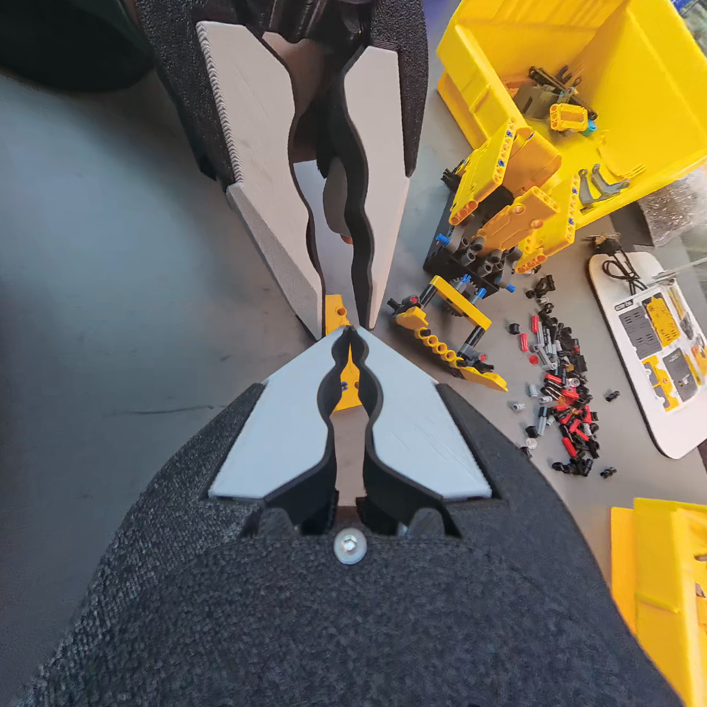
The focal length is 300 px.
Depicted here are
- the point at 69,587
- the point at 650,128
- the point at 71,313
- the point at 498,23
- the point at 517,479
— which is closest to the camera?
the point at 517,479

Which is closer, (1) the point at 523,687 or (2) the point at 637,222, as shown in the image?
(1) the point at 523,687

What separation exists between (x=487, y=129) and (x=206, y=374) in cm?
30.7

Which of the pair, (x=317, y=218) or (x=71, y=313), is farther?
(x=317, y=218)

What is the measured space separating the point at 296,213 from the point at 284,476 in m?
0.09

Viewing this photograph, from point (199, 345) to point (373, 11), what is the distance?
0.509 feet

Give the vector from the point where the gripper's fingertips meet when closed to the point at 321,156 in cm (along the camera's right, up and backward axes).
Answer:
(-1.5, 7.8, 1.3)

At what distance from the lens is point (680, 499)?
293mm

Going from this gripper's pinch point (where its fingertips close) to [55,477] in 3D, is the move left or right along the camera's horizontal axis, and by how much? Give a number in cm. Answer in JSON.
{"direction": "left", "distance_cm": 12.7}

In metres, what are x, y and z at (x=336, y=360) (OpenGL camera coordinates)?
(-0.006, -0.003, -0.109)

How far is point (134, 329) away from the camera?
0.15 meters

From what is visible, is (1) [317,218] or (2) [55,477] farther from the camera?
(1) [317,218]

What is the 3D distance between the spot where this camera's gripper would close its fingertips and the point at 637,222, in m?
0.49

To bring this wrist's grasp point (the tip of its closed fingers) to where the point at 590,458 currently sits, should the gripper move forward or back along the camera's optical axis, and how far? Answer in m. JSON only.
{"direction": "forward", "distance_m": 0.104}

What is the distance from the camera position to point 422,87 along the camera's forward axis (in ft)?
0.37

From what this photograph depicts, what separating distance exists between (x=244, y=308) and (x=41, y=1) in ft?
0.59

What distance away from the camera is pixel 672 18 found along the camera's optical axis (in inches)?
12.93

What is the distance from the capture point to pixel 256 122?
0.305ft

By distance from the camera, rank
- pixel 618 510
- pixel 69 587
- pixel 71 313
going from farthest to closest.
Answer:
pixel 618 510 → pixel 71 313 → pixel 69 587

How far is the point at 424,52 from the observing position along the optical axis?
111mm

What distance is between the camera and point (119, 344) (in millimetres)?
146

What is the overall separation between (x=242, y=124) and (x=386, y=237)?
0.197ft

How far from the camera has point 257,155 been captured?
3.74 inches

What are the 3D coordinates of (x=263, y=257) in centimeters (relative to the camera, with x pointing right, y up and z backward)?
(-3.3, 3.5, -10.9)

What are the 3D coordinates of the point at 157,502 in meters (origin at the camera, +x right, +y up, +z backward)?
(-0.041, -0.031, -0.062)

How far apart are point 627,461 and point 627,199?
0.748 ft

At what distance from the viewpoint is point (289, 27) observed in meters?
0.10
